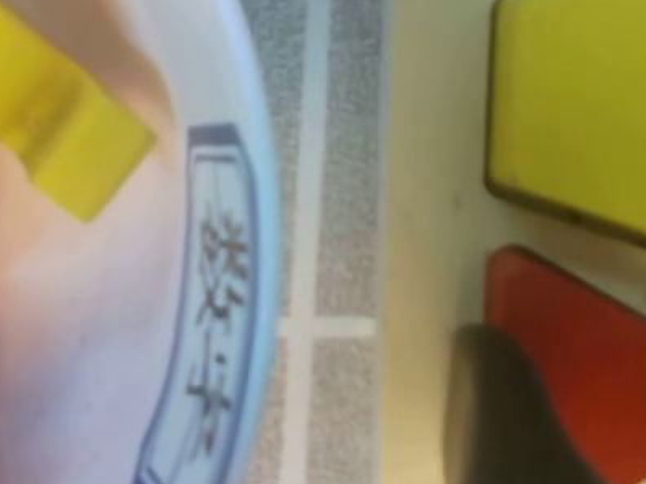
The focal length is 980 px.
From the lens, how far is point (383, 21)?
123 mm

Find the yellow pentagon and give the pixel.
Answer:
[630, 90]

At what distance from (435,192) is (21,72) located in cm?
5.3

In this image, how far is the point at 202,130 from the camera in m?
0.094

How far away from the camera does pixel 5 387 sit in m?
0.121

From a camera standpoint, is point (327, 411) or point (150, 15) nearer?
point (150, 15)

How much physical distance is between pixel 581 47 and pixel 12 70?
0.065 metres

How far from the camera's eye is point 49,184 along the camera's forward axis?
101mm

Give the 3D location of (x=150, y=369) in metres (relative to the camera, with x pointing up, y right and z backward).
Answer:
(-0.015, -0.020, -0.115)

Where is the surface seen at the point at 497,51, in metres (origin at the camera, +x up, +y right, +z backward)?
(0.023, 0.021, -0.120)

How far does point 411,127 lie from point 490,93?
10mm

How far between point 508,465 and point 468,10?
0.199 feet

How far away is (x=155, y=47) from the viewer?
0.104 meters

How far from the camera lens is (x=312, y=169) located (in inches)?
4.95

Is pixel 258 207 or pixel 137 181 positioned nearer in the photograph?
pixel 258 207

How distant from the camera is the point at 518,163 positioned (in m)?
0.119

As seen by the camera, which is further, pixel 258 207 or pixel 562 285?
pixel 562 285

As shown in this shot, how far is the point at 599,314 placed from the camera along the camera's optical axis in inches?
4.80
